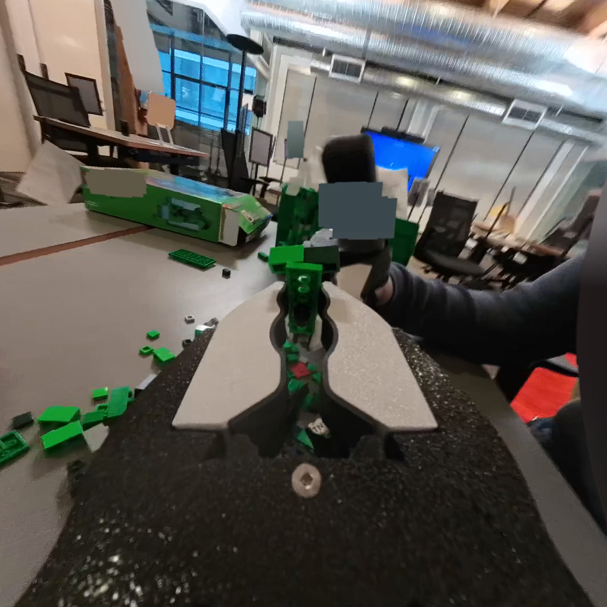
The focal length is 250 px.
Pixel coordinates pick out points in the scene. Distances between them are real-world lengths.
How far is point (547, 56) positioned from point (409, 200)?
2665 millimetres

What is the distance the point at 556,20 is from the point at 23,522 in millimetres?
6197

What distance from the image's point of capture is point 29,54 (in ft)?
9.374

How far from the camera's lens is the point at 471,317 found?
303 millimetres

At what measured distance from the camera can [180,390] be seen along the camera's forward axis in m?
0.071

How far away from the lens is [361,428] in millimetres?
67

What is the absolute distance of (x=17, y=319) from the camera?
218mm

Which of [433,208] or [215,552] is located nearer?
[215,552]

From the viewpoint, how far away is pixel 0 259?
287mm

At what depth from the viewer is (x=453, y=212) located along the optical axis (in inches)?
102.57

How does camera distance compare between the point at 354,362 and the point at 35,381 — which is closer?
the point at 354,362

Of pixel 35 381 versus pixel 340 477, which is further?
pixel 35 381

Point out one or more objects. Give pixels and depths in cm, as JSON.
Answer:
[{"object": "long green beam", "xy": [302, 295], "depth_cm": 12.5}, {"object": "green built structure", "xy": [295, 213], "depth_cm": 39.4}, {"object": "green box", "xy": [164, 210], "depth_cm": 48.1}]

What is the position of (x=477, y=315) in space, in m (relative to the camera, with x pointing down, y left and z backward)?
(0.014, -0.207, -0.303)

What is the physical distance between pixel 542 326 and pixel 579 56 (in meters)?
5.301

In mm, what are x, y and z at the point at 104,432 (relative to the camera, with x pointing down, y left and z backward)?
(76, 117, -150)

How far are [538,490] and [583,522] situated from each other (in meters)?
0.027

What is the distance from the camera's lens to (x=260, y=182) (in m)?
2.121
